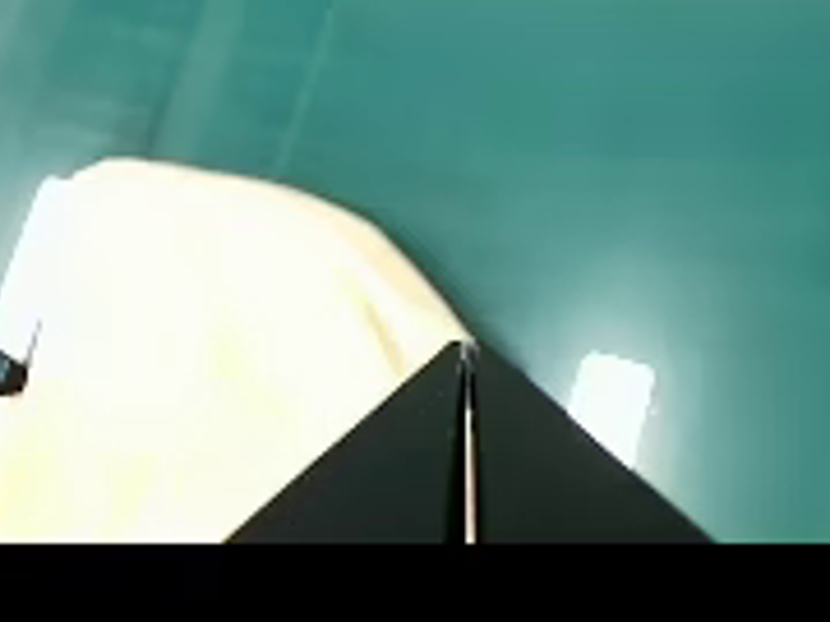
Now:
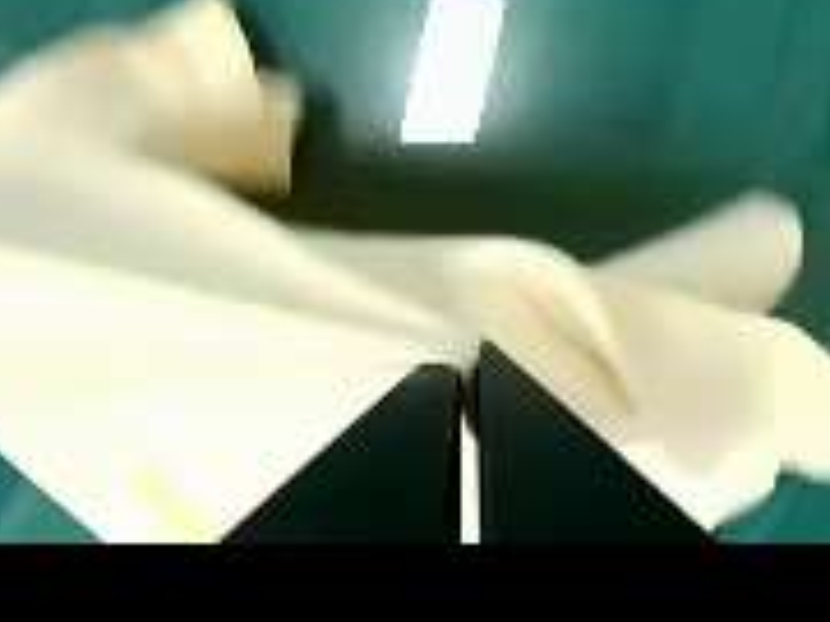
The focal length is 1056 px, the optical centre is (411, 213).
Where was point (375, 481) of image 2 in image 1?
on the gripper
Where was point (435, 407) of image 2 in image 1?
on the gripper
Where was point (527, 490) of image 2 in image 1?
on the gripper
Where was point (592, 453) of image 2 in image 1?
on the gripper
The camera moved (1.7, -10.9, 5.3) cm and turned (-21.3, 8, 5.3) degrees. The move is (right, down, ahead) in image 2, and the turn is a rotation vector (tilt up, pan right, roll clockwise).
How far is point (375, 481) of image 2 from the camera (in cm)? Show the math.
Same point in image 1: it moves with the camera, so can't triangulate
Depth by eye: about 11.7 cm
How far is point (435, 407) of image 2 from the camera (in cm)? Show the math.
Same point in image 1: it moves with the camera, so can't triangulate
Depth by eye: about 14.0 cm
